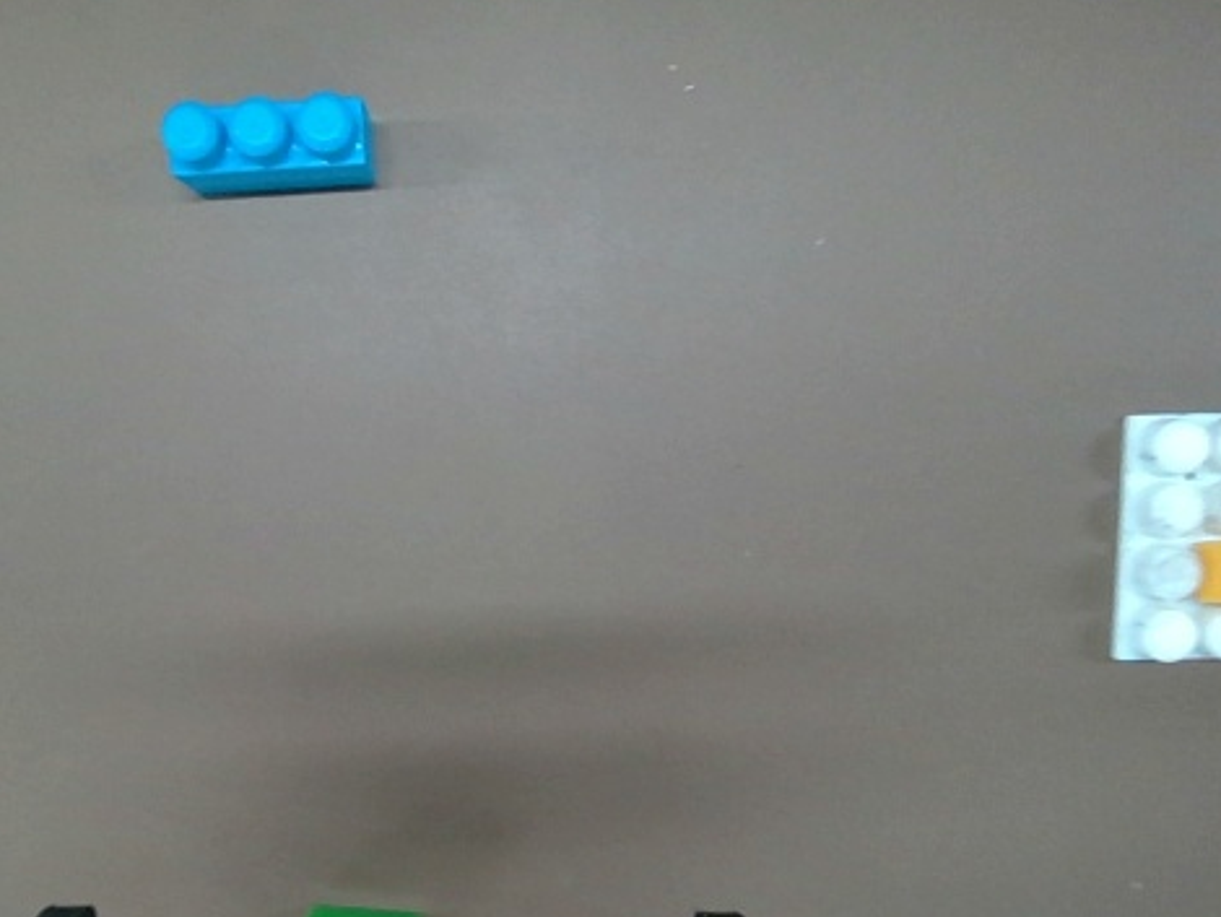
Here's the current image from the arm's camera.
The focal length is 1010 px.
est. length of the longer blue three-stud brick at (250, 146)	94 mm
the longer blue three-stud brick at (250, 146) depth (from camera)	467 mm
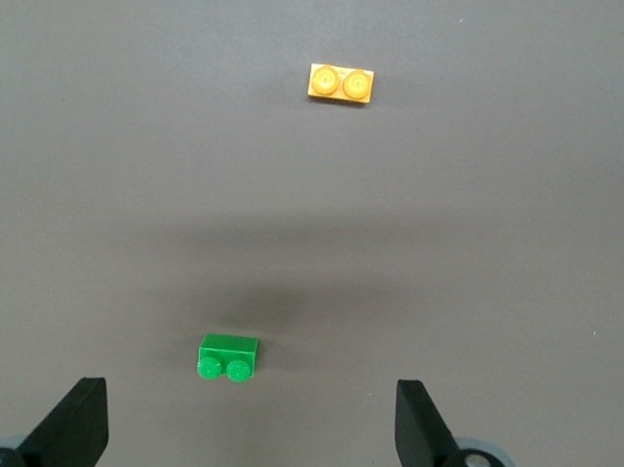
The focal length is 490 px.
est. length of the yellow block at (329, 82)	59 mm
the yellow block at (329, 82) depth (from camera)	474 mm
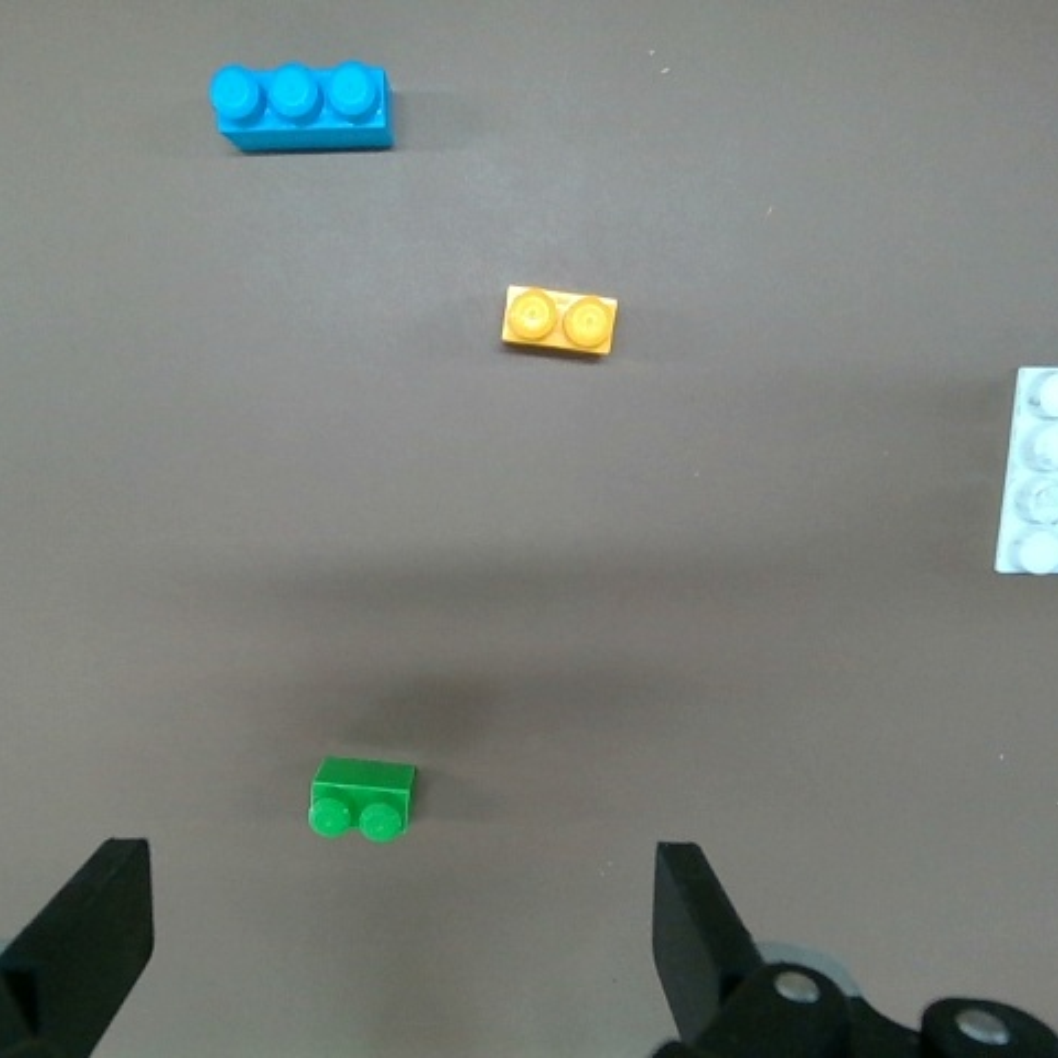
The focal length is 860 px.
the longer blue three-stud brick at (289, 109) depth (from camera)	459 mm
